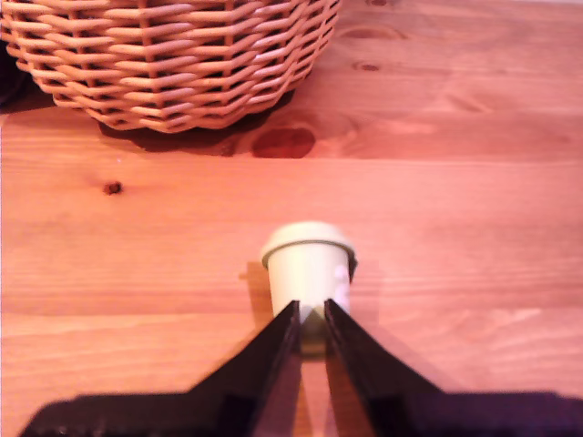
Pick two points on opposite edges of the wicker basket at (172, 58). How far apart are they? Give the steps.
True size ≈ 15.0 cm
Edge pixels: (17, 66), (311, 66)
Apparent size = 311 - 17 = 294 px
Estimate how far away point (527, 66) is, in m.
0.299
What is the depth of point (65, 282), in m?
0.168
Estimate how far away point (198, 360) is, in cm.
15.0
